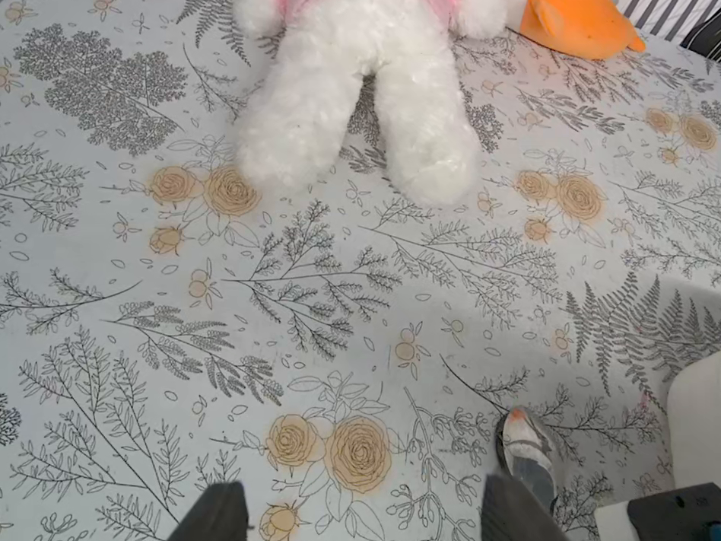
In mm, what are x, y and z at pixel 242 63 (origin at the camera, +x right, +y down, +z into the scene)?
(-94, -155, 393)

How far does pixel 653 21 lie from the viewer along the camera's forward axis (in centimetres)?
52.3

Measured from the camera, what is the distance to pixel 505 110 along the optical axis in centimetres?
43.8

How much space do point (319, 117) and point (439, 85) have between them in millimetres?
88

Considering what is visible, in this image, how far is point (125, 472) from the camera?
284mm

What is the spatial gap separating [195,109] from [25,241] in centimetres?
13.7

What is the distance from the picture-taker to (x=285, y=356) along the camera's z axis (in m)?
0.32

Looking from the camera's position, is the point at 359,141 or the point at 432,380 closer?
the point at 432,380

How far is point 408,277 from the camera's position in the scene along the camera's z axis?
0.36 m

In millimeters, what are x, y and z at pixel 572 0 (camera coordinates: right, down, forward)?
(183, -219, 423)

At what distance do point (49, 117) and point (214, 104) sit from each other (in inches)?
4.34

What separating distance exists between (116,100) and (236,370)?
7.95 inches

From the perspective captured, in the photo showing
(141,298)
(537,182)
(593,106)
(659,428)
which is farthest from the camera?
(593,106)

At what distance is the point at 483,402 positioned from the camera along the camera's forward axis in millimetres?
343

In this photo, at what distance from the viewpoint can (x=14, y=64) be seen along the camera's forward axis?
0.35 m

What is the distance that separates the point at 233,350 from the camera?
1.043 ft

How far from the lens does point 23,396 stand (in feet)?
0.93

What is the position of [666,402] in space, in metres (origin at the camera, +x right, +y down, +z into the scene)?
(0.214, 0.084, 0.373)

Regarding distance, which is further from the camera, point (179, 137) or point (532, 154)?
point (532, 154)

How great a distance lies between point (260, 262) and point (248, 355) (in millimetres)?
58

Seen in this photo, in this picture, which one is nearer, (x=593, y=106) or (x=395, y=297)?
(x=395, y=297)

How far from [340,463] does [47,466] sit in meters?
0.15

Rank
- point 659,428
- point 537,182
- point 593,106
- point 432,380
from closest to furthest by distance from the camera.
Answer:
point 432,380
point 659,428
point 537,182
point 593,106
